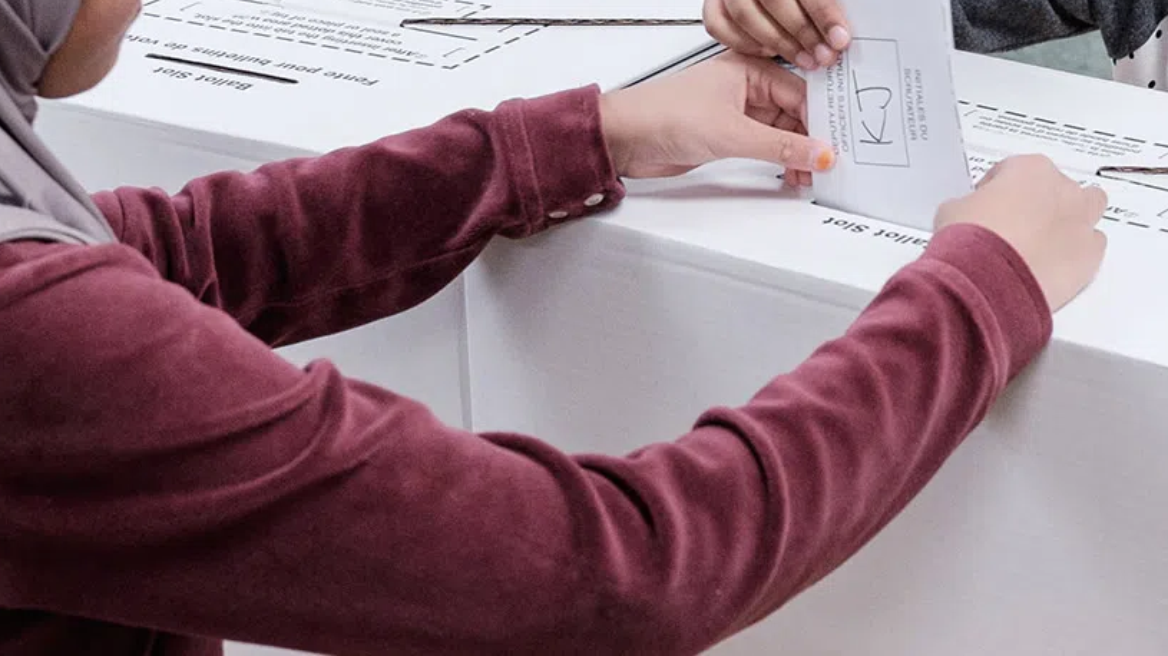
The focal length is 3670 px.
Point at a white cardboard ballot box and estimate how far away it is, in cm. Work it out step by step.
Pixel: (343, 85)
Edge pixels: (39, 105), (710, 49)
Size in pixels = √((710 - 39)² + (105 - 49)²) = 673 px
Actual size ≈ 32.5 cm
Distance from the camera = focal length · actual size / size in pixels = 3670 · 32.5 / 673 = 177.2 cm
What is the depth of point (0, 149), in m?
1.386
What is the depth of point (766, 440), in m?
1.373
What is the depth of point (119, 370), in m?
1.309
